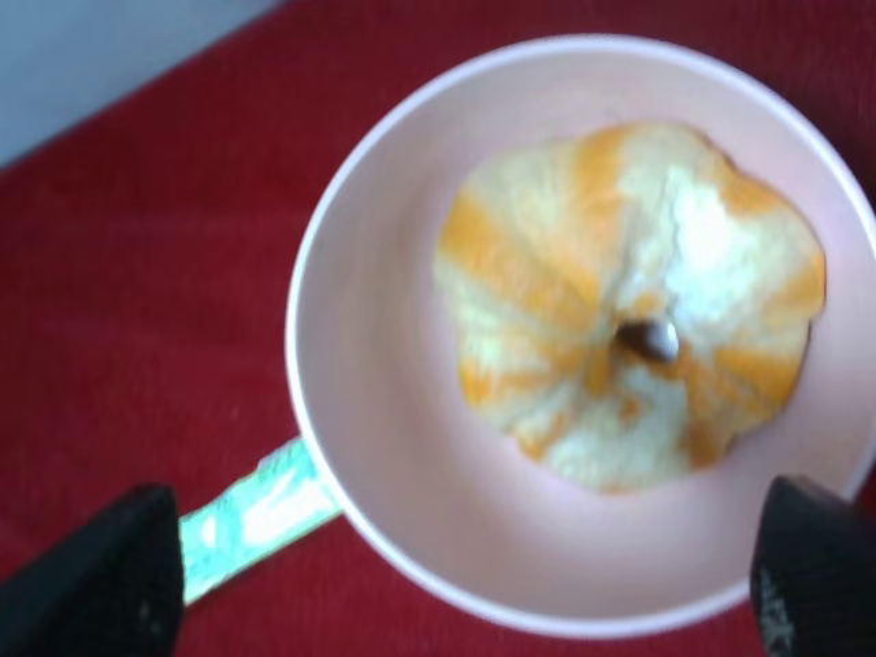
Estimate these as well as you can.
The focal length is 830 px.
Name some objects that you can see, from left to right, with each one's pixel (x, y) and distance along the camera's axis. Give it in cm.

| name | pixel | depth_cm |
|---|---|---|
| pink bowl | [382, 415] | 24.6 |
| orange and white pumpkin | [541, 253] | 22.5 |

